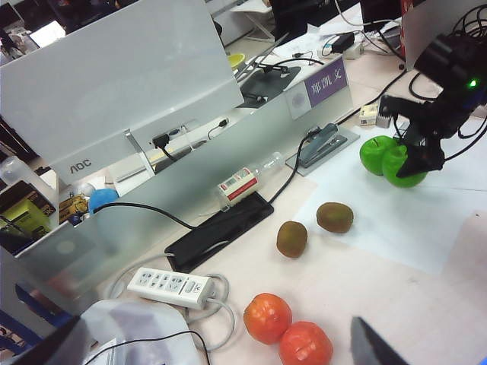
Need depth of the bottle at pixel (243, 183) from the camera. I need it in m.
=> 0.824
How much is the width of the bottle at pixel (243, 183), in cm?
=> 6.4
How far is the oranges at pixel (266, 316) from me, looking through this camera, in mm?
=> 538
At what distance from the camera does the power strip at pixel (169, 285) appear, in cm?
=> 69.2
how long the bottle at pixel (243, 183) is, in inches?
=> 7.7
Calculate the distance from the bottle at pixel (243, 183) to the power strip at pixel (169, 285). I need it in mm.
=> 284
